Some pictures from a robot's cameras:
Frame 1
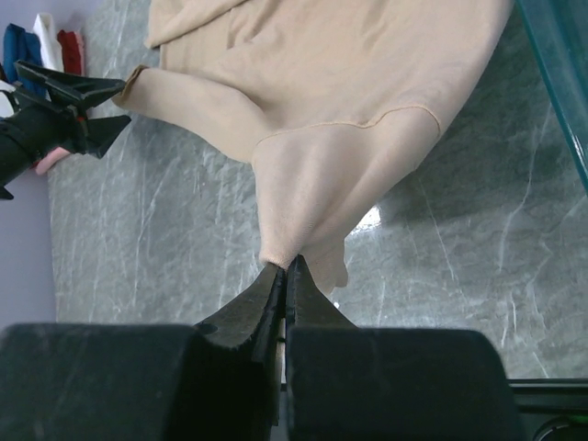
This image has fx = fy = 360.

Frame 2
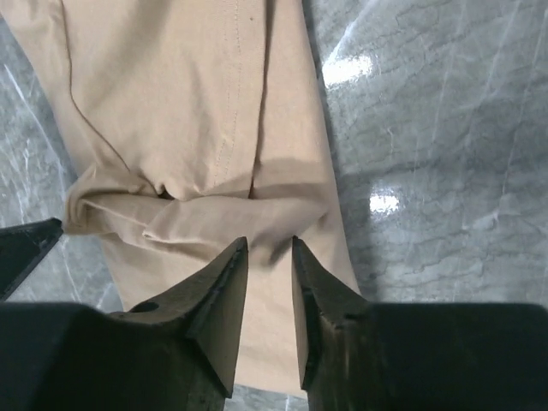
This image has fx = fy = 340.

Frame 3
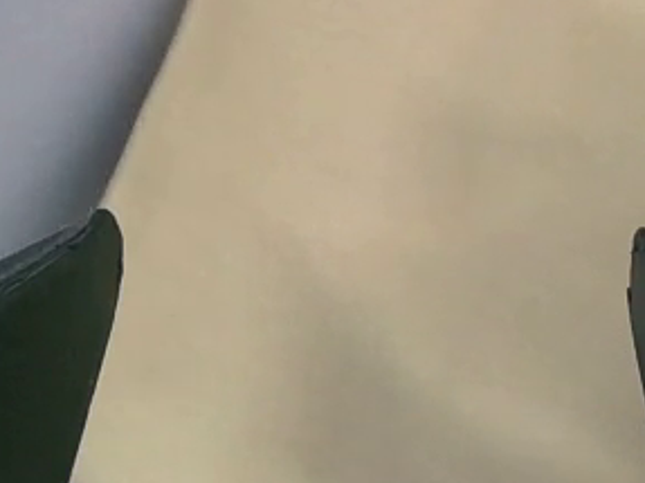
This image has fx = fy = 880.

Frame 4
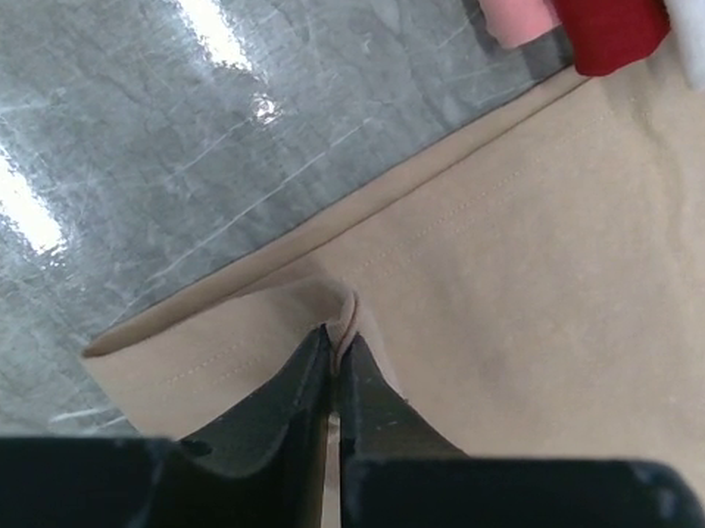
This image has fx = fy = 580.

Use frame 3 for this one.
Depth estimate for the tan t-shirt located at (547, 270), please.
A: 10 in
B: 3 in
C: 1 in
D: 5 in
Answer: A
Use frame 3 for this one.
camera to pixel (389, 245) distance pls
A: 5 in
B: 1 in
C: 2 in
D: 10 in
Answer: D
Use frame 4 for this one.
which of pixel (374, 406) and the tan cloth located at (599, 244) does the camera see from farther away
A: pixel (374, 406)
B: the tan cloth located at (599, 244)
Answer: B
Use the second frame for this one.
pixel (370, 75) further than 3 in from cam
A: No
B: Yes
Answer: B
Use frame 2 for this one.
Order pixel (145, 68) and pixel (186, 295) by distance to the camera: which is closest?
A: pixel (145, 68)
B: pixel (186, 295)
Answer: B
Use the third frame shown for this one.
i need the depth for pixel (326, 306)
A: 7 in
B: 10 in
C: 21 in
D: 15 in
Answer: B
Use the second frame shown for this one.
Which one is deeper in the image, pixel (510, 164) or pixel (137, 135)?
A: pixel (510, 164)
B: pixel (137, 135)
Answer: B
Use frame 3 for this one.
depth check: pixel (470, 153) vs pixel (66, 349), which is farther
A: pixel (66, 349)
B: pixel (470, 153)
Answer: B
